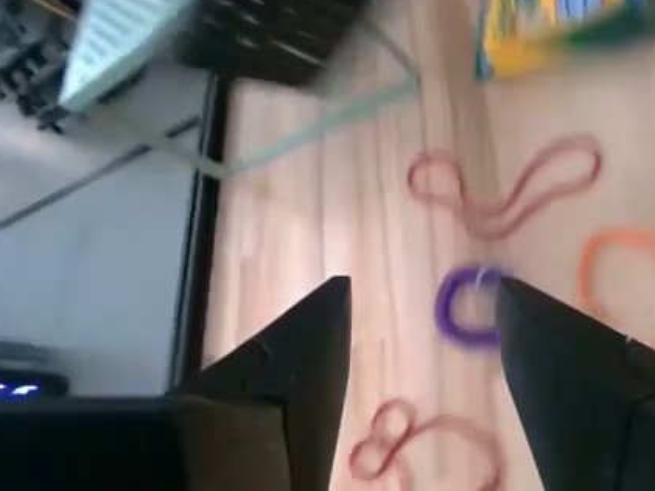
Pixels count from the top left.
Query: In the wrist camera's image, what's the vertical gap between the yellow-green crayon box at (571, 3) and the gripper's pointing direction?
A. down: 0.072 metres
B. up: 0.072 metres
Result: B.
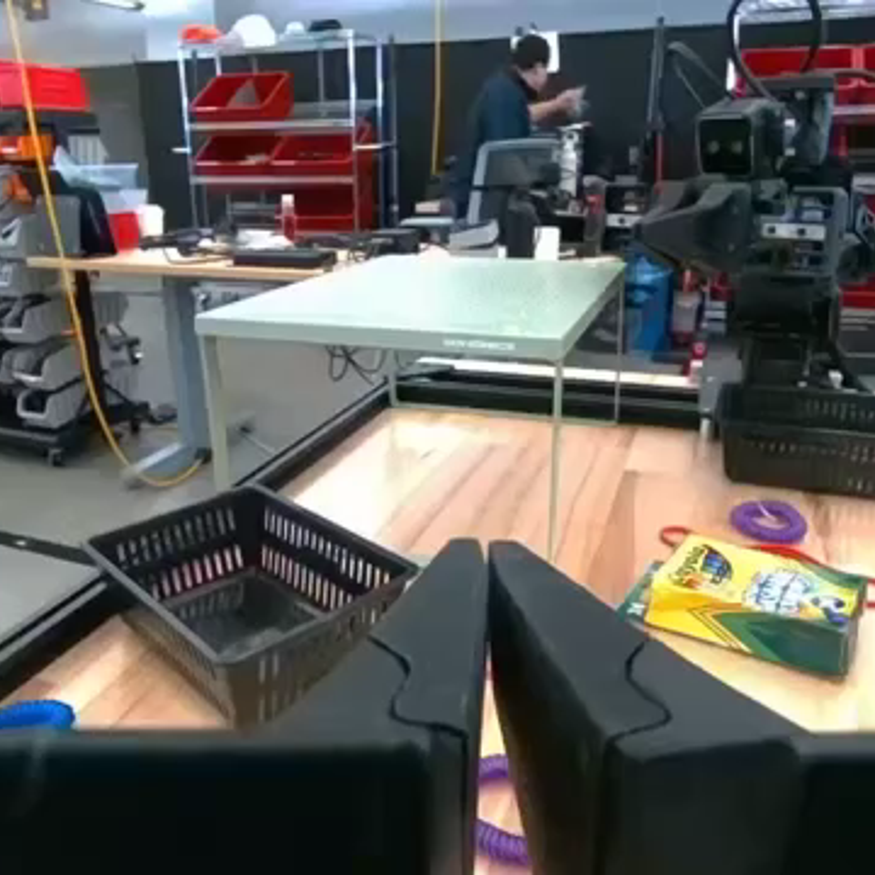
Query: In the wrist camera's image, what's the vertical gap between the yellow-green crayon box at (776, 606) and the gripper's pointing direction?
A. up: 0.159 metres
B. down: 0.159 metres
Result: B.
